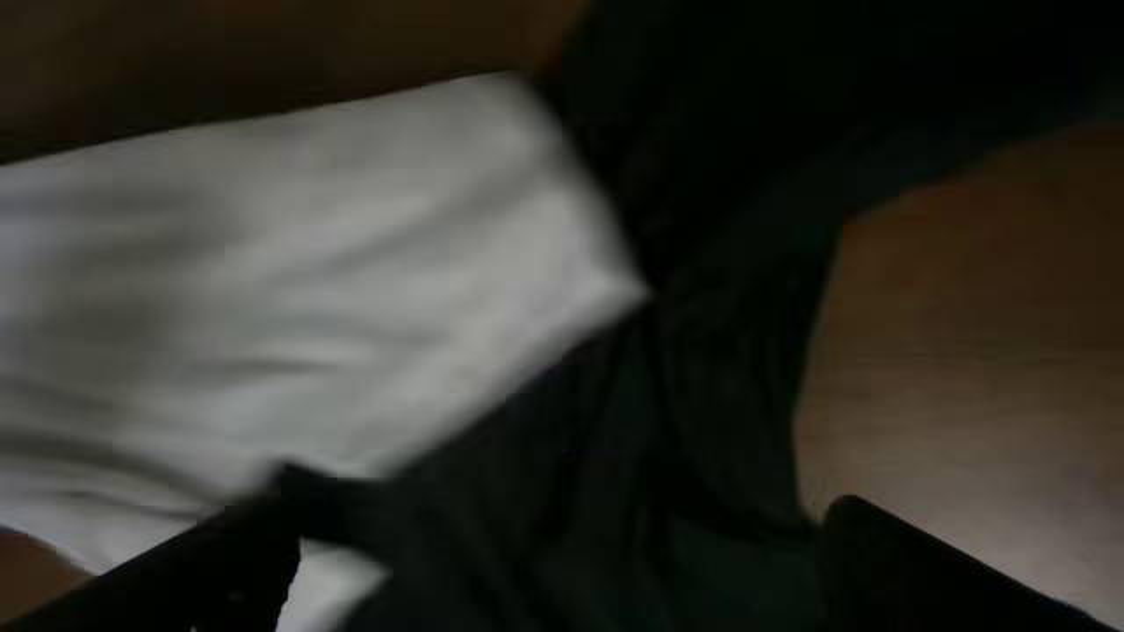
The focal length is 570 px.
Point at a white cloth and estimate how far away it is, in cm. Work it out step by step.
Position in the image: (294, 280)
Edges: (259, 121), (334, 471)
Apparent span = √((334 - 259)² + (471 - 121)²) = 358 px
Physical span ≈ 20.3 cm
Depth = focal length × physical span / apparent span = 570 × 20.3 / 358 = 32.3 cm
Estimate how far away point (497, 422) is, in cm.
30.2
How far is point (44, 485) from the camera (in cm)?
35.9
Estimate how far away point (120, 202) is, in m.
0.337
